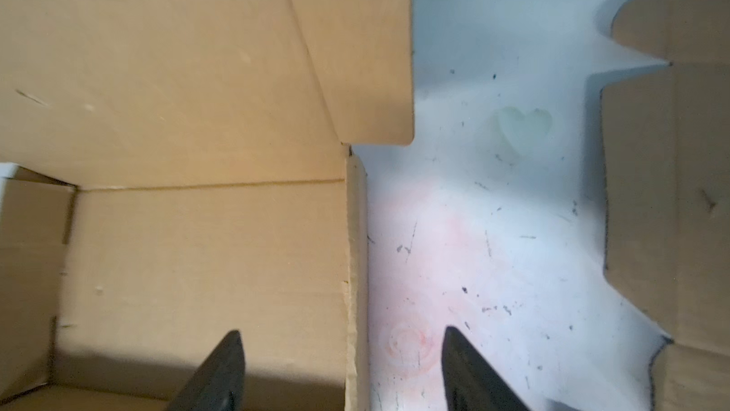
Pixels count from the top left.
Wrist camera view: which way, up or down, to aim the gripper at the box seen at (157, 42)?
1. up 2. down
1
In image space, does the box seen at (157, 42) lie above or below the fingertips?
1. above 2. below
1
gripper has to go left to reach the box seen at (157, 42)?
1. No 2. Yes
2
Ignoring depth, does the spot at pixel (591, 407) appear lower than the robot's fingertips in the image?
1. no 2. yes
2
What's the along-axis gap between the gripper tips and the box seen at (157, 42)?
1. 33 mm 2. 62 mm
2
